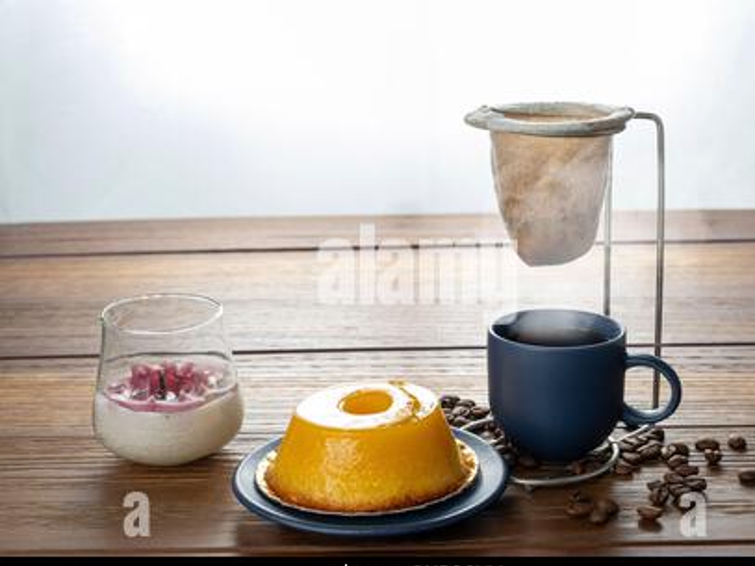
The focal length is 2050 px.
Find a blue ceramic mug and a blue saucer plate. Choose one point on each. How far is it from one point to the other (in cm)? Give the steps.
Blue ceramic mug: at (564, 381), depth ≈ 94.6 cm
Blue saucer plate: at (379, 522), depth ≈ 89.0 cm
Gap across the image ≈ 10.3 cm
Depth gap = 94.6 - 89.0 = 5.6 cm
Straight-line distance = sqrt(gap across the image^2 + depth gap^2) = sqrt(10.3^2 + 5.6^2) = 11.7 cm
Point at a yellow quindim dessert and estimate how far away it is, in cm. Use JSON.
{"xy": [368, 451], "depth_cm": 90.1}
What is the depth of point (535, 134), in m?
0.953
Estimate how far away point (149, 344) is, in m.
0.965
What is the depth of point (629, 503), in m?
0.925
